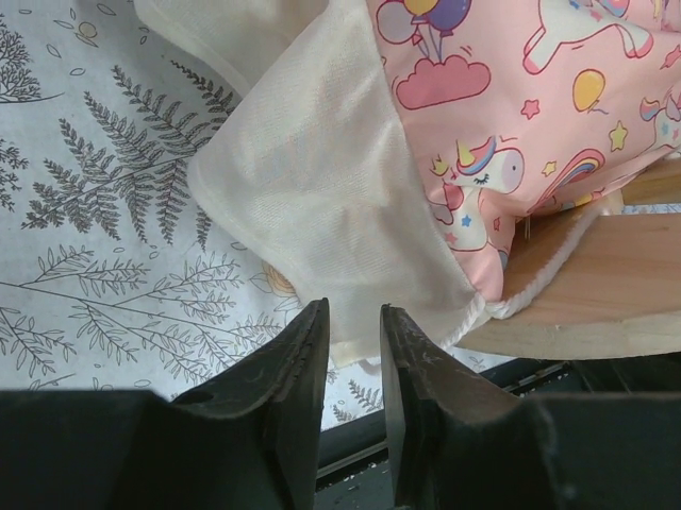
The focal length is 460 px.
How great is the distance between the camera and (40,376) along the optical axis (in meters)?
0.22

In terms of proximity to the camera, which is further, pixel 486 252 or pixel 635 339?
pixel 486 252

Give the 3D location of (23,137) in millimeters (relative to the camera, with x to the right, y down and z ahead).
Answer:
(-145, -54, 216)

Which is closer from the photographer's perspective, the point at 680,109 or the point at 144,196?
the point at 680,109

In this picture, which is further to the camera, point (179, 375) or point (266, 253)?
point (179, 375)

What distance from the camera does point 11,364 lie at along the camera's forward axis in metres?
0.22

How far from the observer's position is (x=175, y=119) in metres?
0.25

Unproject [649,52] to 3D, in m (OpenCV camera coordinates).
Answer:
(0.108, -0.071, 0.154)

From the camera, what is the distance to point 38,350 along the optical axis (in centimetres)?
22.2

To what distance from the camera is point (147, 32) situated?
24.0 cm

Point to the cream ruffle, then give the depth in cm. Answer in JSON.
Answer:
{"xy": [324, 202], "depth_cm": 17.5}

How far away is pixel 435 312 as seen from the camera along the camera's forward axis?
0.18 meters

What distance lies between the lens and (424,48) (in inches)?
5.65

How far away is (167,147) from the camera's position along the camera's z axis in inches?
9.74

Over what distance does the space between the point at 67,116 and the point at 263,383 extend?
204mm

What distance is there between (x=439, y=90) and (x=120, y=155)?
6.66 inches

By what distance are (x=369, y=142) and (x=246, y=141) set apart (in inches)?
1.72
